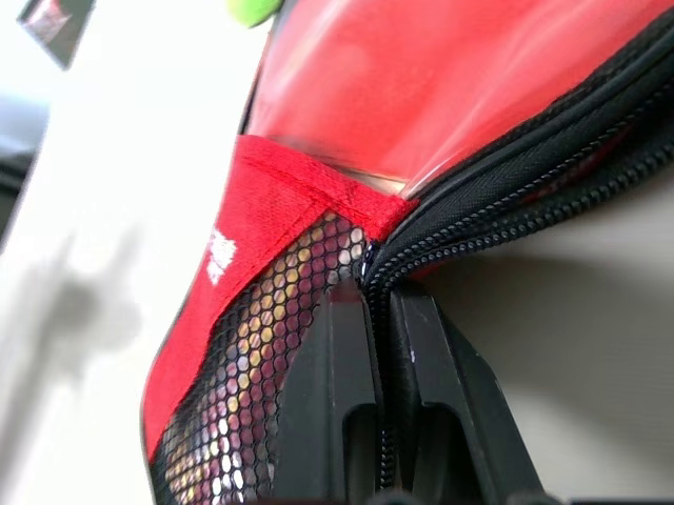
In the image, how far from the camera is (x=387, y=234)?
0.288 feet

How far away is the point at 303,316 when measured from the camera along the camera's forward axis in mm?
104

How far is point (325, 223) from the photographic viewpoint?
0.105 meters

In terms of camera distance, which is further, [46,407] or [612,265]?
[46,407]

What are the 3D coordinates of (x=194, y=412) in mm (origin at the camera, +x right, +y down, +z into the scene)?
(-41, 48, 123)

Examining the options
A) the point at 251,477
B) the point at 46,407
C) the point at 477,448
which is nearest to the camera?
the point at 477,448

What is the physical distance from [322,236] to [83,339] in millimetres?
266

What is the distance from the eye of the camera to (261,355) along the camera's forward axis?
0.110 metres

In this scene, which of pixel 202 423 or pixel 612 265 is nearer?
pixel 612 265

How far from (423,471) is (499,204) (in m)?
0.047

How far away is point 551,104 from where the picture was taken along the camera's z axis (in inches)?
2.88

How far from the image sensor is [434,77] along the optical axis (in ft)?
0.334

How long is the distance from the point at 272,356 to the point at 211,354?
0.026m

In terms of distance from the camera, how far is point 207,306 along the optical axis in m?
0.131

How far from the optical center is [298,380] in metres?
0.066

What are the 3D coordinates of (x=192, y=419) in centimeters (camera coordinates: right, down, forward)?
(-4.2, 5.0, 12.3)

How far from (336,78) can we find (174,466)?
0.424 ft

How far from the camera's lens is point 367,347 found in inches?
2.62

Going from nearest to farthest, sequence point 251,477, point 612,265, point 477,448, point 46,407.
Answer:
1. point 477,448
2. point 612,265
3. point 251,477
4. point 46,407

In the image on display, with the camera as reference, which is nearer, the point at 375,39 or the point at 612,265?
the point at 612,265

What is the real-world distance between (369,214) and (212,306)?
0.202 ft

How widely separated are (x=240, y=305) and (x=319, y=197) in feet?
0.125

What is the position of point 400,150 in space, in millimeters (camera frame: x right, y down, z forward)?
(17, -26, 107)
